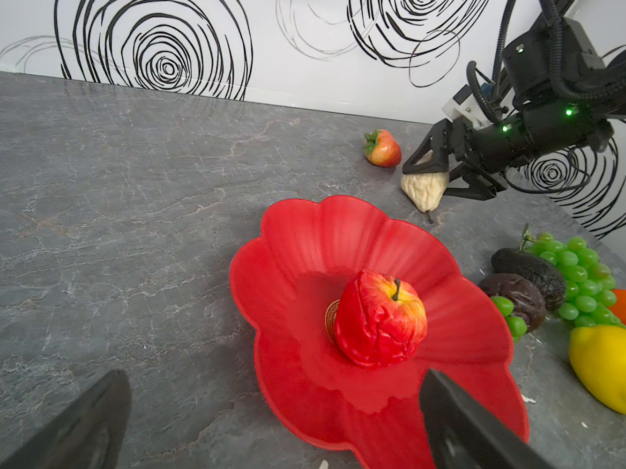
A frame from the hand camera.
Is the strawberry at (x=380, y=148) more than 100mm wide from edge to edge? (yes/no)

No

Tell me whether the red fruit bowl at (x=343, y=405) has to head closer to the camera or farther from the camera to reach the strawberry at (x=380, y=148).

Farther

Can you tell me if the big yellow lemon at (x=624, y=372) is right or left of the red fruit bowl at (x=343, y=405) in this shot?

Right

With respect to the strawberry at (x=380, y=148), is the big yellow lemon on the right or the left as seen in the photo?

Right

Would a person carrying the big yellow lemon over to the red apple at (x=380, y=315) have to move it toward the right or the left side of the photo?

Left

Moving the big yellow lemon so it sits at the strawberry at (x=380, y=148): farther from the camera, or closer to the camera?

Farther

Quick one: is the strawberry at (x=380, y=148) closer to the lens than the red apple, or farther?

Farther

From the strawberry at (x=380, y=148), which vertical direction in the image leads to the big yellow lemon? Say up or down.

Down

